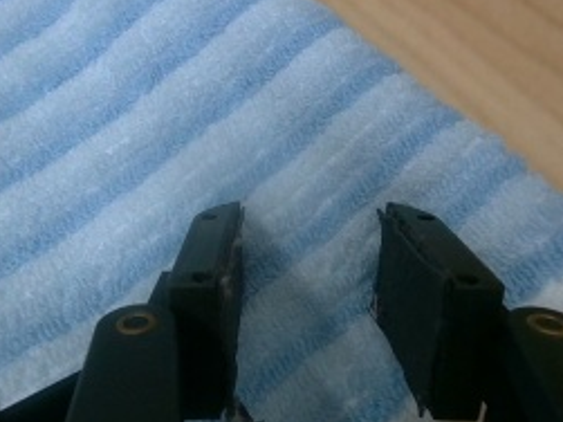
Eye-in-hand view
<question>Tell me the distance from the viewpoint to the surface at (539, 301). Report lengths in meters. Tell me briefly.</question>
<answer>Seen from the camera, the surface at (539, 301) lies at a depth of 0.095 m.</answer>
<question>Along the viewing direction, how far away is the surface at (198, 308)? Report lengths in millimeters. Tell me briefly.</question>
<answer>In camera coordinates, the surface at (198, 308) has a depth of 74 mm.</answer>
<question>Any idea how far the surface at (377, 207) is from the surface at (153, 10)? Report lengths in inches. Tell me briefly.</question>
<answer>The surface at (377, 207) and the surface at (153, 10) sit about 3.7 in from each other.</answer>
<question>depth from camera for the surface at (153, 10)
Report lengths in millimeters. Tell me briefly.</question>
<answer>The estimated depth of the surface at (153, 10) from the camera is 148 mm.</answer>
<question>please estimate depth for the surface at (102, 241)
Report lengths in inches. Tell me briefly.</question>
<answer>From the viewpoint of this photo, the surface at (102, 241) is 4.3 in away.</answer>
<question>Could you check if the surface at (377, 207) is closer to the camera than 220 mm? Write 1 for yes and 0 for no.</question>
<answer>1</answer>
